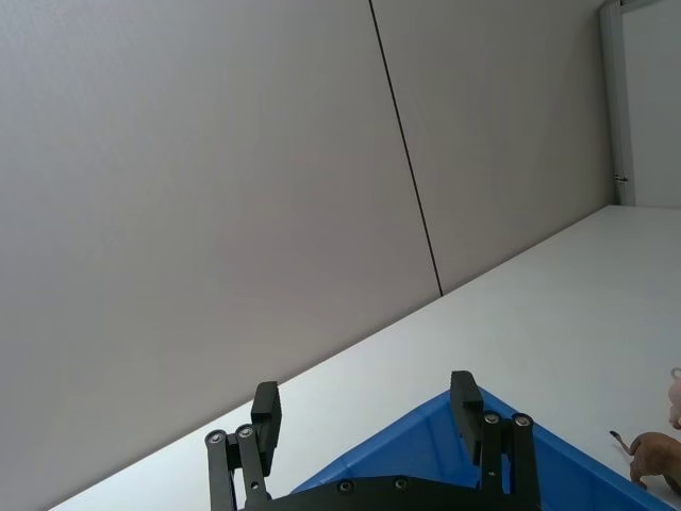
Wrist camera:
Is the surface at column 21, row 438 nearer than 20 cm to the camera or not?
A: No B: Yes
A

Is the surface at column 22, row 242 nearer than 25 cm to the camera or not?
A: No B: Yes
A

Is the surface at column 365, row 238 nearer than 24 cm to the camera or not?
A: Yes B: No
B

